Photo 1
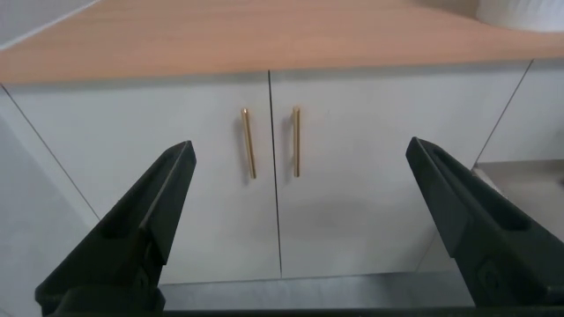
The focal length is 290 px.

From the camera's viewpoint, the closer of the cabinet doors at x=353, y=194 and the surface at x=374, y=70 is the surface at x=374, y=70.
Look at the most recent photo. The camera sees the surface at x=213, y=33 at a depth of 46.3 cm.
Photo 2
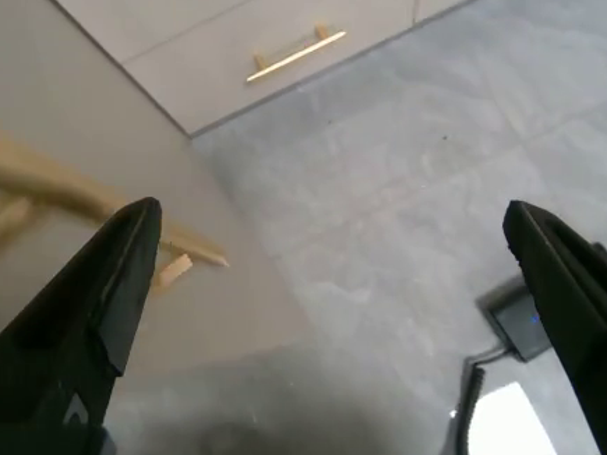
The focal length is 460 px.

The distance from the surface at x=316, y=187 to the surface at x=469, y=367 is 39.1 cm.
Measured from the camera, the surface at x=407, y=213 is 79.2 cm away.
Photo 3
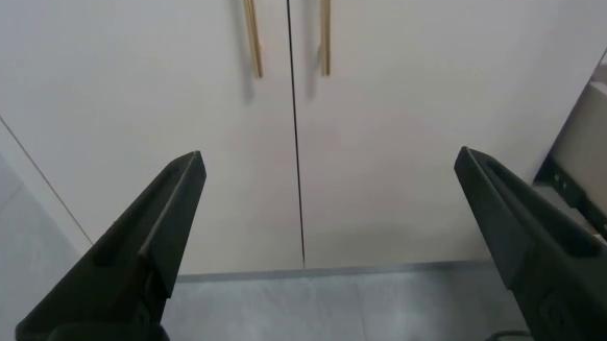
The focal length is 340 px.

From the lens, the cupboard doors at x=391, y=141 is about 48.2 cm away.
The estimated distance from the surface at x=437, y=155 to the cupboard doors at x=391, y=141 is 7.8 cm.
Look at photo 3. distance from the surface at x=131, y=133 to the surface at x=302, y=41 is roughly 26.4 cm
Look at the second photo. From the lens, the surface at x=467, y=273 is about 74.7 cm away.
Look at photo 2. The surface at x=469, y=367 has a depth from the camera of 71.7 cm.
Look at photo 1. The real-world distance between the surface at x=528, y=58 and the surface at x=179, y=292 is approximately 101.4 cm.
